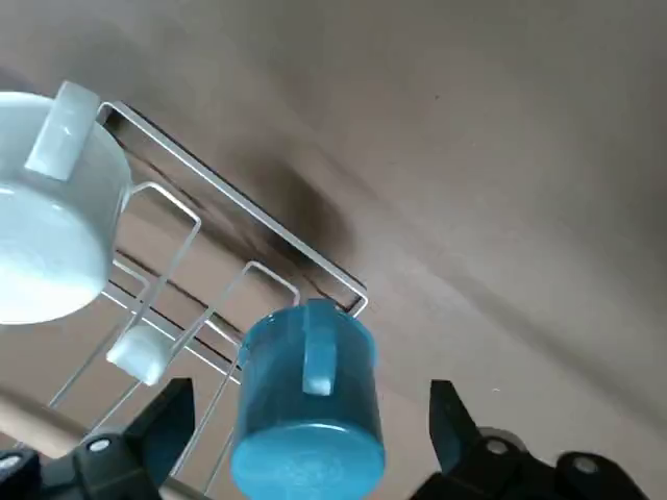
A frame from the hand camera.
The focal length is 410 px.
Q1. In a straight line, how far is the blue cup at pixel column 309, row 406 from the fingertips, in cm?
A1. 1.0cm

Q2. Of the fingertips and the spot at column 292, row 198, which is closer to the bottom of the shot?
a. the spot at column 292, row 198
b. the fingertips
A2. b.

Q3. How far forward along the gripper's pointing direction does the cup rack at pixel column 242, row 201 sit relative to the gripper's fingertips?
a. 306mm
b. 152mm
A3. b.

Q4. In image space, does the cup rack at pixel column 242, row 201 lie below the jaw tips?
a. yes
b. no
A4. b.

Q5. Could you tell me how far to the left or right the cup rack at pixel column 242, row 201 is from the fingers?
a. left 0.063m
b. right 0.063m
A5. a.

